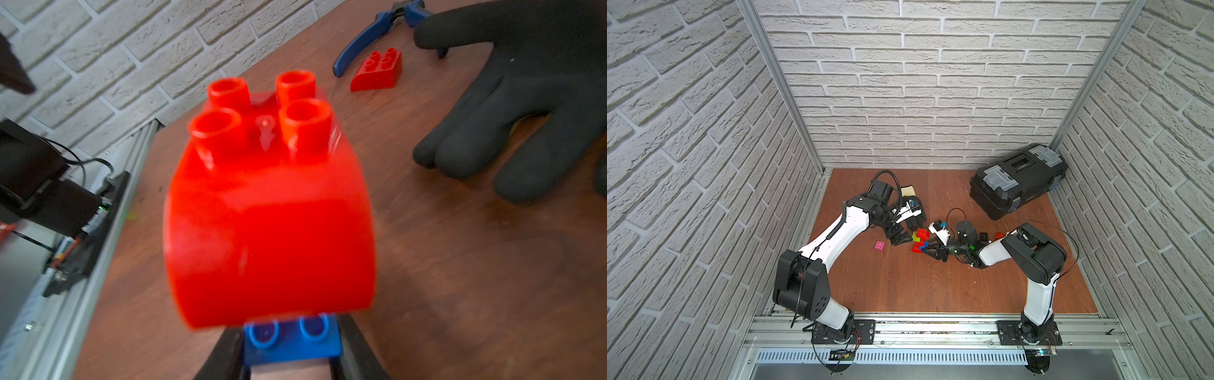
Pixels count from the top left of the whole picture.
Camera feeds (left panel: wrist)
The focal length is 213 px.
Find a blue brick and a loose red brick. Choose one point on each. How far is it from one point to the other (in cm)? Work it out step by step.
Blue brick: pixel (291, 342), depth ~ 7.1 cm
Loose red brick: pixel (379, 69), depth ~ 21.1 cm
Offset across the image ~ 17.7 cm
Depth offset = 21.1 - 7.1 = 14.0 cm
Total distance = sqrt(offset across the image**2 + depth offset**2) = sqrt(17.7**2 + 14.0**2) = 22.6 cm
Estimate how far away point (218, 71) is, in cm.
53.5
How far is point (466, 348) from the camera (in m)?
0.091
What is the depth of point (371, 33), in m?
0.274
